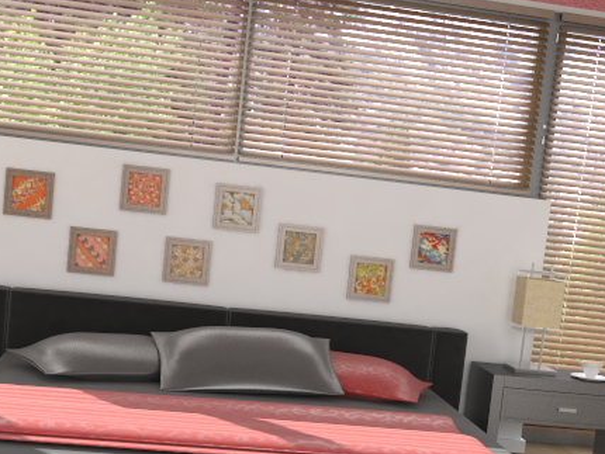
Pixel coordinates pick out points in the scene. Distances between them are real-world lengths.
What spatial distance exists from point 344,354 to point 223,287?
74cm

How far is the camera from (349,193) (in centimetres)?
567

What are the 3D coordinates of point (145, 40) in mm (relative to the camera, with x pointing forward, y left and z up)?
(5805, 700, 835)

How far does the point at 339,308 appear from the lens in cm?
568

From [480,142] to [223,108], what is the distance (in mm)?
1233

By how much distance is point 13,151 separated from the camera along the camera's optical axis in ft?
18.0

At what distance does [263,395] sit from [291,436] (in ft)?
3.41

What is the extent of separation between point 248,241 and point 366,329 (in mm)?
662

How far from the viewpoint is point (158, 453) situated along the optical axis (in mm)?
3637

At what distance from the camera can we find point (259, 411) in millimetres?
4321

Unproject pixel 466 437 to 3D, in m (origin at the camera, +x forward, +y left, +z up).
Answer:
(4.10, -0.55, -0.70)

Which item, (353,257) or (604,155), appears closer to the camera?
(353,257)

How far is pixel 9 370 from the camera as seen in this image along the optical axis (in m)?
4.83

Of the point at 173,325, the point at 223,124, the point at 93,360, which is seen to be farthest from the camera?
the point at 223,124

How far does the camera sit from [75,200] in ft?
18.2

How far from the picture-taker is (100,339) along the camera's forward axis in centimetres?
493

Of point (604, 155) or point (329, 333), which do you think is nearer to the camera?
point (329, 333)

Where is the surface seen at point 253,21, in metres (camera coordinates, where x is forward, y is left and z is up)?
(5.87, 0.22, 0.93)

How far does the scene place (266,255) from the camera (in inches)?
222

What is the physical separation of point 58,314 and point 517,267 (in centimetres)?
208

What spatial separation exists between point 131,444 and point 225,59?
270 cm

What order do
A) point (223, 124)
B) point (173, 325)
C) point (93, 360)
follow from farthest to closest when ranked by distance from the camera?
point (223, 124) > point (173, 325) > point (93, 360)
